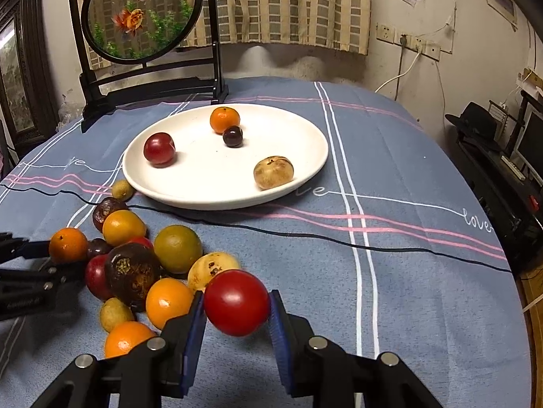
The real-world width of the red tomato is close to 3.1 cm.
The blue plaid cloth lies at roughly 17.9 cm from the camera.
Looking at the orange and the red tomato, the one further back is the orange.
